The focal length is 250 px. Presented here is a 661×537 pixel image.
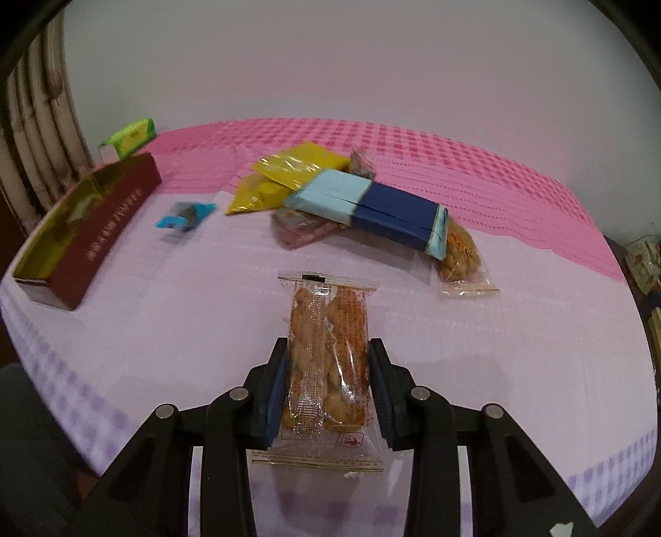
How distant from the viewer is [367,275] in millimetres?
188

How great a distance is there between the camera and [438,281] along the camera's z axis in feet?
0.610

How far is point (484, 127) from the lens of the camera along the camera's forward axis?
356 millimetres

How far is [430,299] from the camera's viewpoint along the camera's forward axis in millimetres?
175

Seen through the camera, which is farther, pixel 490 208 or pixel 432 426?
pixel 490 208

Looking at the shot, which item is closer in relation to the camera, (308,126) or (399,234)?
(399,234)

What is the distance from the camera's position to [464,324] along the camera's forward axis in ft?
0.532

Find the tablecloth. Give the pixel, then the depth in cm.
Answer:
(165, 330), 15.5 cm

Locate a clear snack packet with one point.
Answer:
(326, 363)

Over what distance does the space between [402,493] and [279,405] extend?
0.298 feet

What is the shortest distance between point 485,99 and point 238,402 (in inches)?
21.44

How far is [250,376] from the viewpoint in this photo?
0.084m

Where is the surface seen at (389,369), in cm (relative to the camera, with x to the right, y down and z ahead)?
(2.1, 3.2, 8.6)

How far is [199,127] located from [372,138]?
404 millimetres

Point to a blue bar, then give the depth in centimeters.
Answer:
[363, 206], 18.1 centimeters

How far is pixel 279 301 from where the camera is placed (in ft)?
0.570

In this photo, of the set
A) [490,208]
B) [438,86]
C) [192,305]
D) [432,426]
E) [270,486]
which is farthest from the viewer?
[438,86]

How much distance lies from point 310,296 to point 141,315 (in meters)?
0.149

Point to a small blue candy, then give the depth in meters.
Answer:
(184, 215), 0.203 meters

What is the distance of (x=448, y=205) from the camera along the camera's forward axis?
0.830 feet

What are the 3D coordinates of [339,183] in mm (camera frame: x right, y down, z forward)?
(8, -79, 197)
